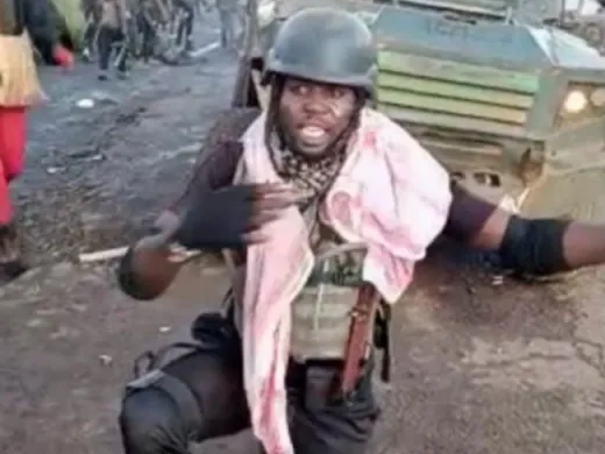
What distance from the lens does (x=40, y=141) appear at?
10.4 metres

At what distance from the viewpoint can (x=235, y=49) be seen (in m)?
17.8

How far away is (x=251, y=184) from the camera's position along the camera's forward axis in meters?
3.03

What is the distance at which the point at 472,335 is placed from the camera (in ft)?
20.2

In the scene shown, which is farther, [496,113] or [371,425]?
[496,113]

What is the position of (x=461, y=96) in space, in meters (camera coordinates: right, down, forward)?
(0.69, -0.57, 6.44)

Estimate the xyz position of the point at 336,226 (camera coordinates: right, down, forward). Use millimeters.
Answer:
(75, -1, 3232)

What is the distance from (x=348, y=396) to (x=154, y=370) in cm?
44

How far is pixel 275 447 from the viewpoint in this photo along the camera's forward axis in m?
3.26

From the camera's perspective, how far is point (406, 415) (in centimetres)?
519

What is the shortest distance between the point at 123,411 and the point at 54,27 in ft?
13.6

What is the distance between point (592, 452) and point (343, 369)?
1.90 metres

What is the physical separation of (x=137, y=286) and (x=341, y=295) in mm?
445

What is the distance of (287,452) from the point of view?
10.7ft

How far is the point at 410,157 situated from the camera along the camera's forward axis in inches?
129

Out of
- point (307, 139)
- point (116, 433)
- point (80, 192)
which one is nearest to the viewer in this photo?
point (307, 139)

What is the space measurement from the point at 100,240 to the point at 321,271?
4.34 m

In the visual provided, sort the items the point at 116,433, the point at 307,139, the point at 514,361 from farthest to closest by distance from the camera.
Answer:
1. the point at 514,361
2. the point at 116,433
3. the point at 307,139

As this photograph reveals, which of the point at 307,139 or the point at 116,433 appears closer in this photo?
the point at 307,139

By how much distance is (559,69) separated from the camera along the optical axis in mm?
6407

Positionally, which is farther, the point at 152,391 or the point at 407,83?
the point at 407,83

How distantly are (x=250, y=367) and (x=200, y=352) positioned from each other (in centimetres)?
19

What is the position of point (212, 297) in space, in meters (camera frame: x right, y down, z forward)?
(-0.40, 0.31, 6.52)
